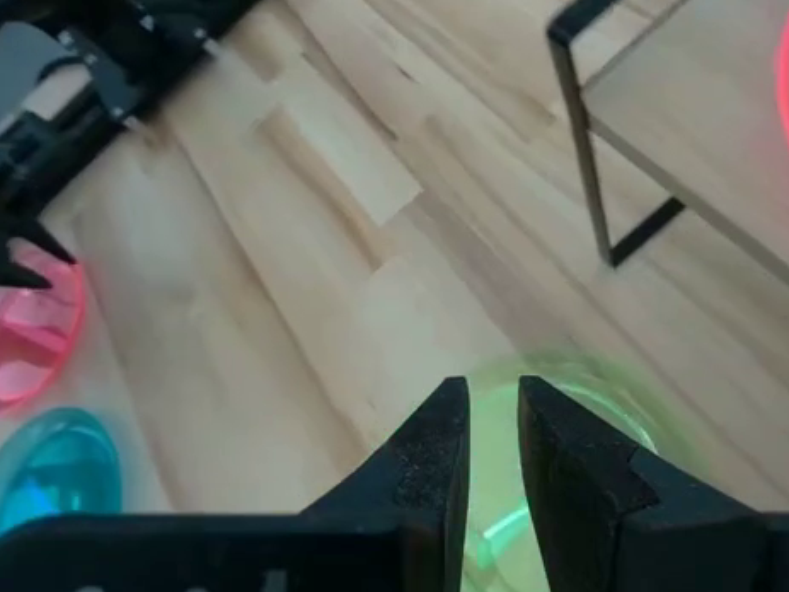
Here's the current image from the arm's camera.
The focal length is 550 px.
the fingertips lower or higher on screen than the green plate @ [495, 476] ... higher
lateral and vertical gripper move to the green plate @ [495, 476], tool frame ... right by 16 millimeters, down by 138 millimeters
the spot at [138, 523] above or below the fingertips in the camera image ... below
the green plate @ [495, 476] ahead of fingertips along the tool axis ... 152 millimeters
